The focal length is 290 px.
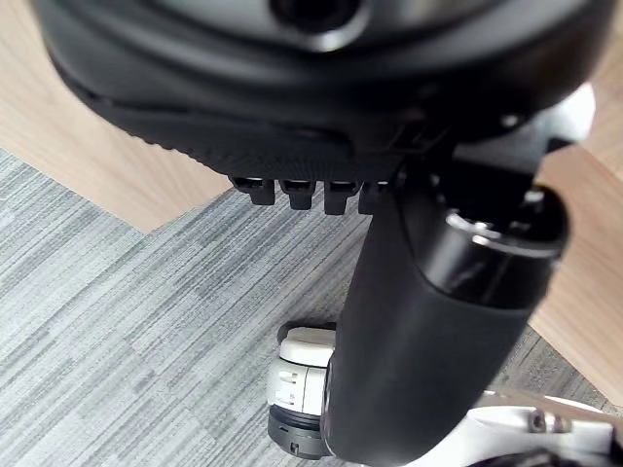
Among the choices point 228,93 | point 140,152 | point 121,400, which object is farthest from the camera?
point 121,400

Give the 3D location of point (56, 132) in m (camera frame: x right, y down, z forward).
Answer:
(-0.271, -0.118, 0.291)

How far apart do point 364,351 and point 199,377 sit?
57.9 cm

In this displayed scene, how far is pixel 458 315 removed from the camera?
0.062m

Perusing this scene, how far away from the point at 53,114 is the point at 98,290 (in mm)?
423

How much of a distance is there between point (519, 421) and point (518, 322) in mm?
93

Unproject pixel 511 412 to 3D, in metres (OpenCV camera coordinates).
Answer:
(0.080, 0.070, 0.123)

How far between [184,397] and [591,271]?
83.6cm

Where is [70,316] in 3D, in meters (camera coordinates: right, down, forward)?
(-0.501, 0.134, 0.570)

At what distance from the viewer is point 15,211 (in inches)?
23.81

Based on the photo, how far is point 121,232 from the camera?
0.609 meters

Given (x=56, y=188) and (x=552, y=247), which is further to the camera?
(x=56, y=188)

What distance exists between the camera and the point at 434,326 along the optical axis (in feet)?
0.266

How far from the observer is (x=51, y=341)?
1.833 feet

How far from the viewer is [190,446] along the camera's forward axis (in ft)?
1.765

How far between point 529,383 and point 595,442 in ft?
1.764

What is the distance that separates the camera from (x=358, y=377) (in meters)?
0.095

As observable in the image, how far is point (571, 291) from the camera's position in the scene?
0.568 meters

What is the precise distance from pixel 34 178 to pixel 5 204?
80mm

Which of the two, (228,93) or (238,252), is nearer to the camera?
(228,93)

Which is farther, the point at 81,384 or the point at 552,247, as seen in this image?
the point at 81,384

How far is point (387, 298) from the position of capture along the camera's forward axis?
7.4cm

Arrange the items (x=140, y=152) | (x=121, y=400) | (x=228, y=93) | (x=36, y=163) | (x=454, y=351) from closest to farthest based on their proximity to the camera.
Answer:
(x=228, y=93) → (x=454, y=351) → (x=36, y=163) → (x=140, y=152) → (x=121, y=400)
